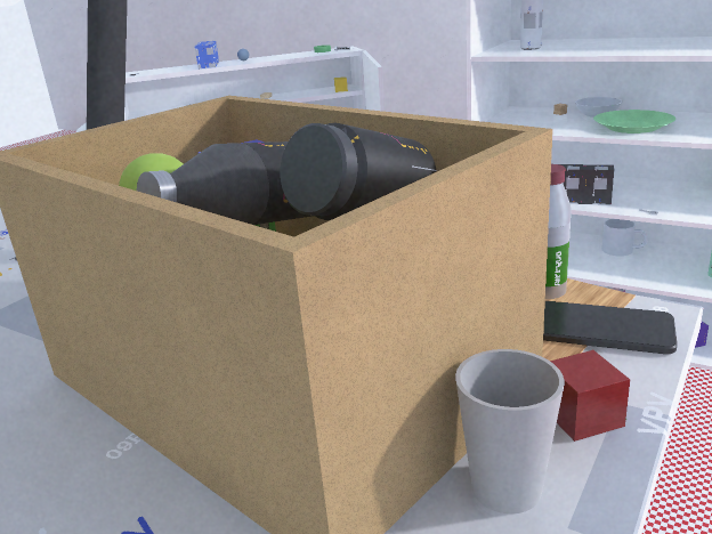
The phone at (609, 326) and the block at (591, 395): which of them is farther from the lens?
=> phone
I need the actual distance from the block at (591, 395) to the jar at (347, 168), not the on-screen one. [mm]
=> 247
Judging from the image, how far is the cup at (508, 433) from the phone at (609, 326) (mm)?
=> 271
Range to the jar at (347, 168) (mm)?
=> 428
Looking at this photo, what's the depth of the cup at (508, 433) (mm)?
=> 407
